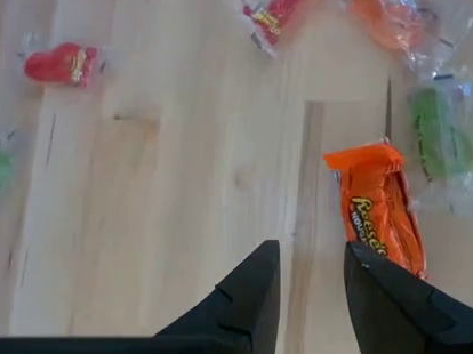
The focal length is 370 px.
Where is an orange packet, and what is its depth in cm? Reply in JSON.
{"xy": [382, 218], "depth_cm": 17.0}
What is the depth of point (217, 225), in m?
0.21
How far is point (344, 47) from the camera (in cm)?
20.3
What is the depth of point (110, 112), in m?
0.23
